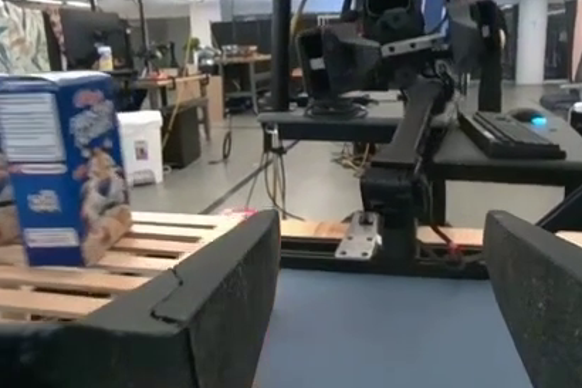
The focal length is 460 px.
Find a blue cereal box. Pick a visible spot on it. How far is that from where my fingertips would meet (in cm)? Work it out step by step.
Where the fingertips would meet: pixel (384, 230), depth ≈ 11.0 cm
Blue cereal box: pixel (56, 104), depth ≈ 28.0 cm
Ahead = object depth - fingertip depth = 28.0 - 11.0 = 17.0 cm
Right of the fingertips ≈ -18.5 cm
Down from the fingertips ≈ -4.7 cm
Straight-line distance = sqrt(ahead^2 + right^2 + down^2) = sqrt(17.0^2 + (-18.5)^2 + (-4.7)^2) = 25.6 cm
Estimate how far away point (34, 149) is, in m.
0.29
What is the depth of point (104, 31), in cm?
410.6
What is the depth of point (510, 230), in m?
0.09
